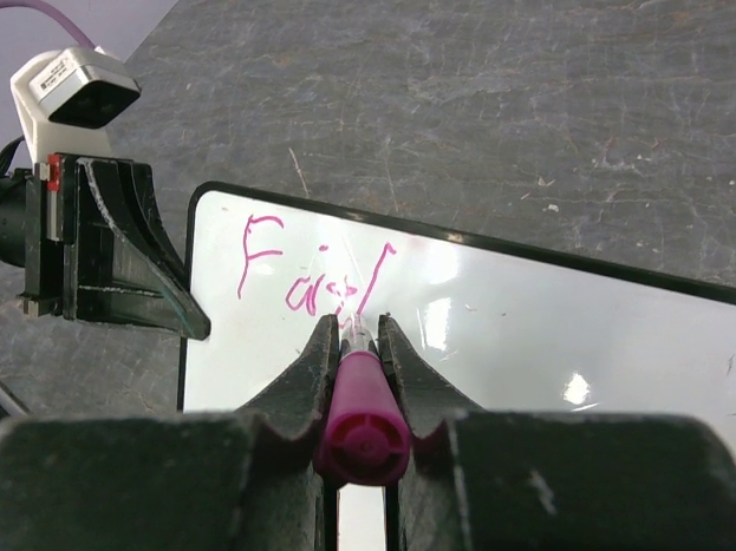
The camera sees pixel (364,262) at a depth of 23 cm.
The camera sees pixel (533,281) at a depth of 19 cm.
The camera sees pixel (520,50) at a depth of 43 cm.
The camera sees pixel (64,379) at a depth of 42 cm.
The camera sees pixel (366,374) at a depth of 10 cm.
